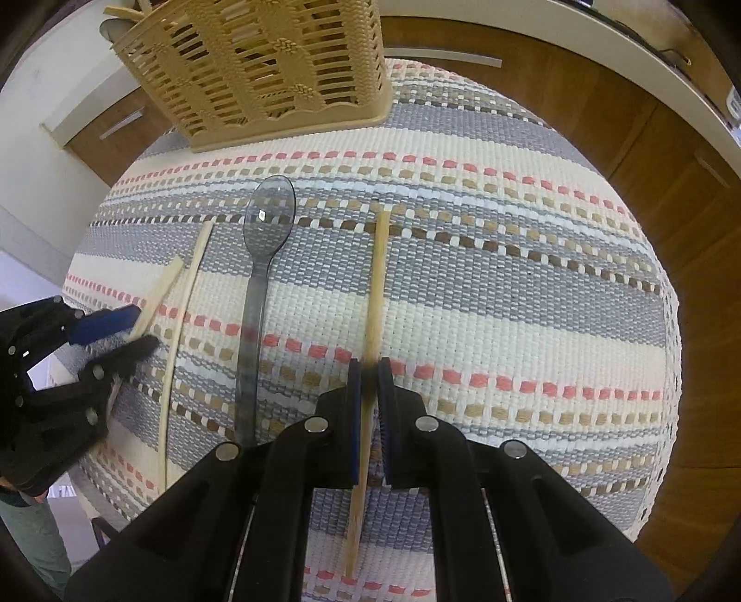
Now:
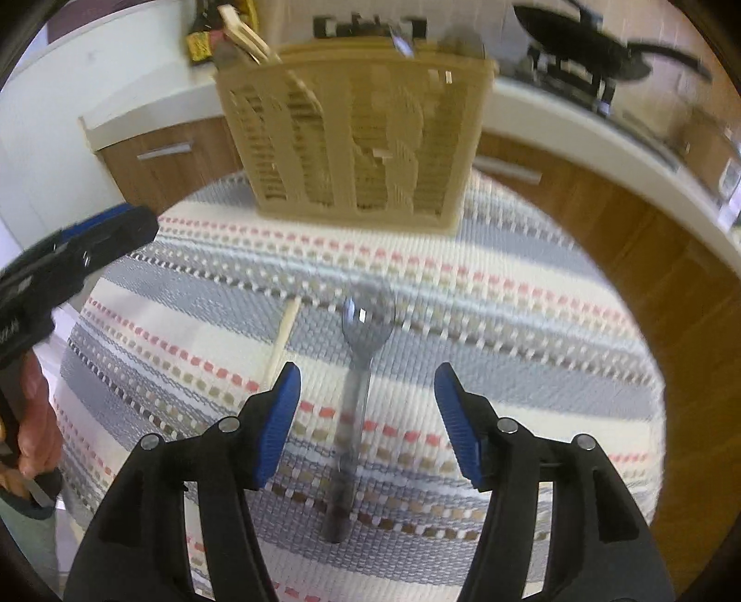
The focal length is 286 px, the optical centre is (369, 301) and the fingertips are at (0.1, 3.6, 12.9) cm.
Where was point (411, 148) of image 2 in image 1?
[297, 42]
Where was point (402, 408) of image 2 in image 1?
[307, 317]
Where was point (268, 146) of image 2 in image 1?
[172, 87]
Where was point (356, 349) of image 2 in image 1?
[253, 256]
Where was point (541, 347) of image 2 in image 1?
[496, 236]
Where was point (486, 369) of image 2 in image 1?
[415, 263]
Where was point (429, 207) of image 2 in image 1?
[341, 97]
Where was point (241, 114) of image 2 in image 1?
[142, 68]
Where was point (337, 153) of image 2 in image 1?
[227, 70]
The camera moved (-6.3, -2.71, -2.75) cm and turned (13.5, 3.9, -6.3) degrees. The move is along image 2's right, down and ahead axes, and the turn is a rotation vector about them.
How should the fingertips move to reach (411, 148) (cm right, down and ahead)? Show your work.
Match in image 1: (297, 42)
Lens distortion: too large to triangulate
Depth: about 16.5 cm
Right of the camera: about 2.8 cm
Down from the camera: about -10.0 cm
From the fingertips = (right, down, depth) - fingertips = (2.8, -10.0, 16.5) - (0.1, 3.6, 12.9) = (2.7, -13.6, 3.6) cm
Between the fingers? no
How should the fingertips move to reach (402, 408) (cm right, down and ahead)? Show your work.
Match in image 1: (307, 317)
Lens distortion: small
Corrected for the turn = (307, 317) rotated by (-13.5, -3.9, 6.3) degrees = (278, 379)
Parallax in x = 278 - 402 = -124 px
Pixels from centre = 278 - 369 = -91 px
Depth = (focal length * move right - pixels from centre * move ahead) / parallax = (286 * (-6.3) - (-91) * (-2.75)) / (-124) = (-1801.8 - 250.25) / (-124) = -2052.05 / (-124) = 16.5 cm
Right of the camera: about 2.0 cm
Down from the camera: about 6.5 cm
From the fingertips = (right, down, depth) - fingertips = (2.0, 6.5, 16.5) - (0.1, 3.6, 12.9) = (1.9, 2.9, 3.6) cm
Between the fingers? no
